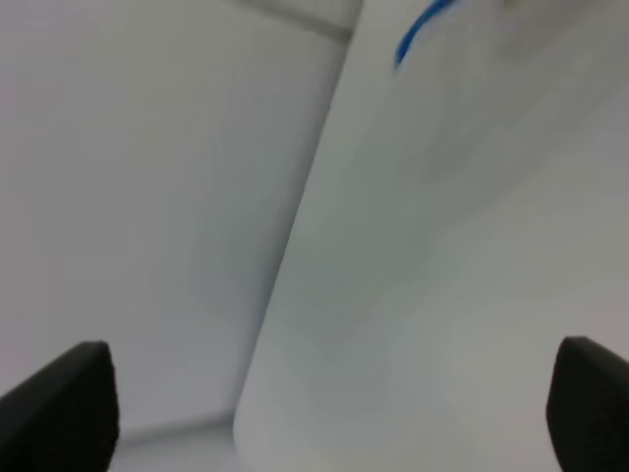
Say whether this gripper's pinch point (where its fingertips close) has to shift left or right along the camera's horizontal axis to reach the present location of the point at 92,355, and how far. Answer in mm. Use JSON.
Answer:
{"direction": "left", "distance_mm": 45}

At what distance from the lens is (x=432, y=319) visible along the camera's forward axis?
0.402 metres

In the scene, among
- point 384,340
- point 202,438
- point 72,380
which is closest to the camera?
point 72,380

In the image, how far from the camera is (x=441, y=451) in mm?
378

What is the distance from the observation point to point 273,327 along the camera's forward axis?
2.077 feet

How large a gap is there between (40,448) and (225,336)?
1.913 ft

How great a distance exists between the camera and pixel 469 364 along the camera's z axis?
1.193ft

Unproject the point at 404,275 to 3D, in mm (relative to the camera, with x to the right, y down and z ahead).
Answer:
(62, 26, 436)

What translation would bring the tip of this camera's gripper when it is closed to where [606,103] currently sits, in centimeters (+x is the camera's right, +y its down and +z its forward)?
(14.0, -9.8, 17.7)

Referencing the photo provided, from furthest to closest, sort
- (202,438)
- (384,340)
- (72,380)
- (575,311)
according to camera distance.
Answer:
1. (202,438)
2. (384,340)
3. (575,311)
4. (72,380)

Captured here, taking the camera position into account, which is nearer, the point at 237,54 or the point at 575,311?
the point at 575,311

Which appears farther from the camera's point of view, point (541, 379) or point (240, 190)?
point (240, 190)

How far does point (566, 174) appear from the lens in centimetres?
31.6

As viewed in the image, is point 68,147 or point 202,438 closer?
point 68,147

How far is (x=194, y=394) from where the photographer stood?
683 mm

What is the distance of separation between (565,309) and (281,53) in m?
0.338

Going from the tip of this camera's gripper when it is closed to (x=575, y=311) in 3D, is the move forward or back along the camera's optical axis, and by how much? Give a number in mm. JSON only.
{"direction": "forward", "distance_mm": 177}

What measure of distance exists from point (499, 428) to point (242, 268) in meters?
0.354

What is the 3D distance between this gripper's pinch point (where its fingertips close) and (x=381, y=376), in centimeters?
33.9

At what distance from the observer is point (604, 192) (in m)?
0.295

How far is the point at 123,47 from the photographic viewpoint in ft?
1.506

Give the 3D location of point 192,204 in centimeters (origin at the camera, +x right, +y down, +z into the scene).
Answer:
(-11.9, -3.3, 55.5)

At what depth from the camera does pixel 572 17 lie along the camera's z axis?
12.63 inches

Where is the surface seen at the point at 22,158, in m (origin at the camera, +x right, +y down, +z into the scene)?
(-0.228, -0.062, 0.462)

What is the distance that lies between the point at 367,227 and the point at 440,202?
0.094 meters

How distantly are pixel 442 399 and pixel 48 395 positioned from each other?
32.2cm

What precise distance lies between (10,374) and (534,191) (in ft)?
1.565
